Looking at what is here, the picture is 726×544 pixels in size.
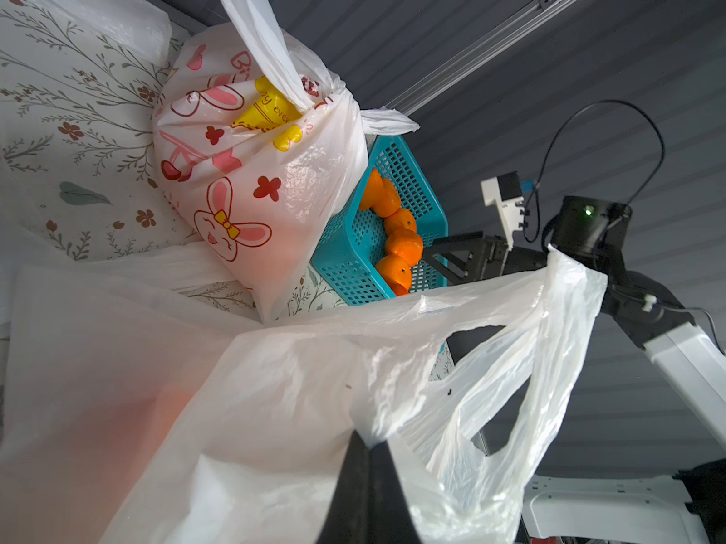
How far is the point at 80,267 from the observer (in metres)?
0.225

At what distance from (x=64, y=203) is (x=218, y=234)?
0.357 feet

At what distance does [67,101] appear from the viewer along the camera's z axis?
25.7 centimetres

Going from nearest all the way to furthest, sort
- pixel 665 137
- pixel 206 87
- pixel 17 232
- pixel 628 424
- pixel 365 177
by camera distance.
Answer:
pixel 17 232 → pixel 206 87 → pixel 365 177 → pixel 665 137 → pixel 628 424

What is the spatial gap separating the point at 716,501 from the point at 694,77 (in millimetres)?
610

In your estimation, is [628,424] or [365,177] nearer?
[365,177]

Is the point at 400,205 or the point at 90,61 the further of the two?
the point at 400,205

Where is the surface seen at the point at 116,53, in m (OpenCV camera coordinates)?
(-0.241, -0.201, 0.301)

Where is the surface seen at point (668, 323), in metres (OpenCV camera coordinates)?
(0.325, 0.051, 0.320)

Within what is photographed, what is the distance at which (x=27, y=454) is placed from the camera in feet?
0.612

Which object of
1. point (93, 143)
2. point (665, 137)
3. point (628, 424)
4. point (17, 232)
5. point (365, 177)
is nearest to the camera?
point (17, 232)

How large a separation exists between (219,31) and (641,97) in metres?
0.708

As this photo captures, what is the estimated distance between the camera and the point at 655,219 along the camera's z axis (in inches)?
22.21

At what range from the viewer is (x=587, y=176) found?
61.0 cm

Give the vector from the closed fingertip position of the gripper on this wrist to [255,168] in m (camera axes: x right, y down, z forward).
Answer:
(-0.097, -0.136, 0.177)

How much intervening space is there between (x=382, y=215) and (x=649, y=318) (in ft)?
1.424

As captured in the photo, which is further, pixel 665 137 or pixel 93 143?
pixel 665 137

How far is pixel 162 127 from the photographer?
0.276 metres

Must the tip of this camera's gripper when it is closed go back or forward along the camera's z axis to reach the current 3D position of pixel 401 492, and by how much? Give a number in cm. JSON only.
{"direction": "back", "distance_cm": 2.5}

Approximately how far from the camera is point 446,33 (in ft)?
1.990

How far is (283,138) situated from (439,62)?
59.1 centimetres

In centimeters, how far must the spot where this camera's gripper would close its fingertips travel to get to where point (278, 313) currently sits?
26.6

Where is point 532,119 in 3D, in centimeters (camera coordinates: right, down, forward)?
(36.4, -30.7, 64.8)

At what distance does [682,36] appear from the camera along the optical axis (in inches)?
20.53

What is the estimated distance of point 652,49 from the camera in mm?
542

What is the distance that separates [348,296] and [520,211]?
256 millimetres

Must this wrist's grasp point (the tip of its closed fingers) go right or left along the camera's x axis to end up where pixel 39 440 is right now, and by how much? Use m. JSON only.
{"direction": "left", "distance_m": 0.203}
